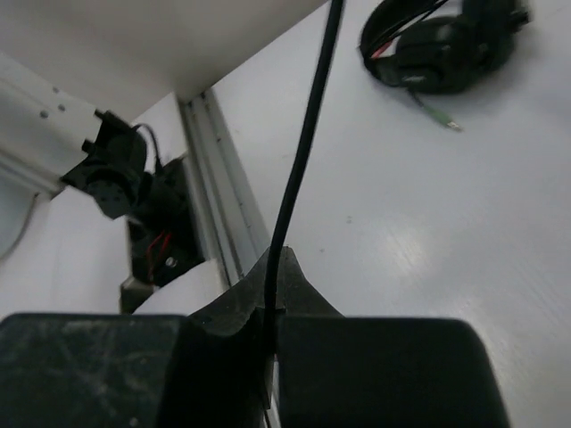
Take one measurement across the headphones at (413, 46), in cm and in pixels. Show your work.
Real span ≈ 16.0 cm
Endpoints: (359, 46), (514, 46)
Span in the image = 514 - 359 = 155 px
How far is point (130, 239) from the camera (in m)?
0.493
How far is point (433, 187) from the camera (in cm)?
32.0
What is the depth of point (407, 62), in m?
0.341
